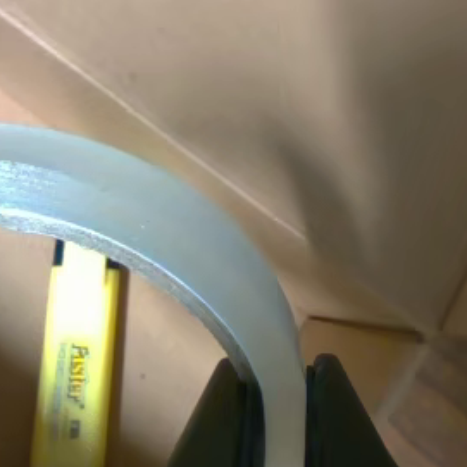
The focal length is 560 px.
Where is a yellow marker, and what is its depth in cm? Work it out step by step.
Pixel: (83, 292)
Opposite edges: (42, 370), (111, 376)
Size in the image = √((111 − 42)² + (376 − 370)²) = 69 px
Physical size ≈ 2.4 cm
Depth = focal length × physical size ÷ size in the image = 560 × 2.4 ÷ 69 = 19.5 cm
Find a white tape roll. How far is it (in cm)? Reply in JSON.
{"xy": [26, 180], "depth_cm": 7.5}
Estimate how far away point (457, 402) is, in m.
0.249
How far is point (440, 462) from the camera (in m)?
0.243
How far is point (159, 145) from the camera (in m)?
0.146
